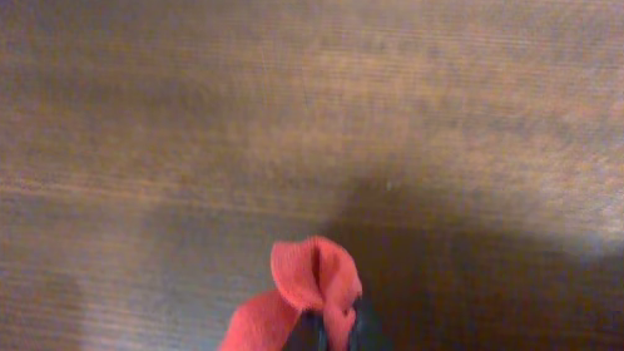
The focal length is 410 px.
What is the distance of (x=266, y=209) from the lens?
6.34 inches

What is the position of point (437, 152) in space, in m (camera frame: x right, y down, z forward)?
(0.047, -0.009, 0.149)

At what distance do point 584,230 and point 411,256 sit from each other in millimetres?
63

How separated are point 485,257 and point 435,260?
1.8 cm

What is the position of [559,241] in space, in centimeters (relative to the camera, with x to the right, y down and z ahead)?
(9.0, 2.4, 14.0)

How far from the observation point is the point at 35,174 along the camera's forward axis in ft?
0.59

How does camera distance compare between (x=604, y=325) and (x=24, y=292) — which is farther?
(x=24, y=292)

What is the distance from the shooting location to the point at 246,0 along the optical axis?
0.541 ft

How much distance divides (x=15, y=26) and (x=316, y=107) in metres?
0.14

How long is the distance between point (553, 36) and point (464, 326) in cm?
11.2

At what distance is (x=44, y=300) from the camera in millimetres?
178

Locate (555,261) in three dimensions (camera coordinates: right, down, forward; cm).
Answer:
(8.8, 3.1, 14.0)

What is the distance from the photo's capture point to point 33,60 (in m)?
0.18

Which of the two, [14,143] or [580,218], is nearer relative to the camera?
[580,218]

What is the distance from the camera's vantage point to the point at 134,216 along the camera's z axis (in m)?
0.17

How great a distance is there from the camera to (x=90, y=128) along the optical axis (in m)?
0.18

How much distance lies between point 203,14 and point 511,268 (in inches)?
6.11

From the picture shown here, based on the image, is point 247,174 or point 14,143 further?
point 14,143

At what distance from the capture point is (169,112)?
170 millimetres

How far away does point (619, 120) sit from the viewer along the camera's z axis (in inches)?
5.40

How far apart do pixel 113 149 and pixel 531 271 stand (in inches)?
6.73
